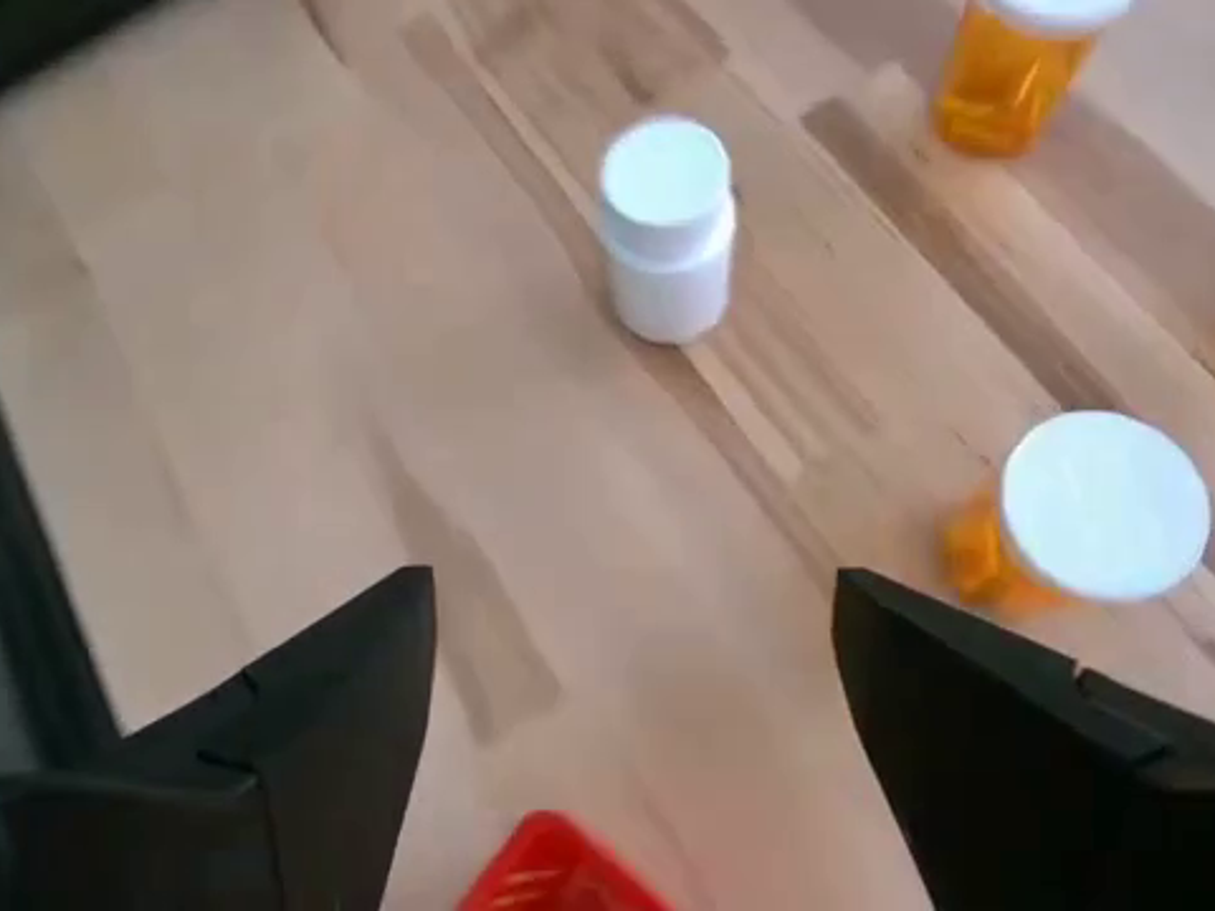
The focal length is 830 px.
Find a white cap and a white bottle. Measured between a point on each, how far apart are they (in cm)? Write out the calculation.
White cap: at (1102, 489), depth ≈ 19.0 cm
White bottle: at (664, 173), depth ≈ 22.7 cm
Offset across the image ≈ 13.0 cm
Depth offset = 22.7 − 19.0 = 3.7 cm
Total distance = √(offset across the image² + depth offset²) = √(13.0² + 3.7²) = 13.5 cm
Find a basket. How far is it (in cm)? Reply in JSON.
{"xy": [550, 871], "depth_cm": 19.8}
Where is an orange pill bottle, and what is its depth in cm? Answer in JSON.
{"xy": [1023, 39], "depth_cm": 24.5}
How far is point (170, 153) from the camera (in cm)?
34.7
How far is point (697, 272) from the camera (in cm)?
24.6
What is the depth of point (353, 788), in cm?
7.6
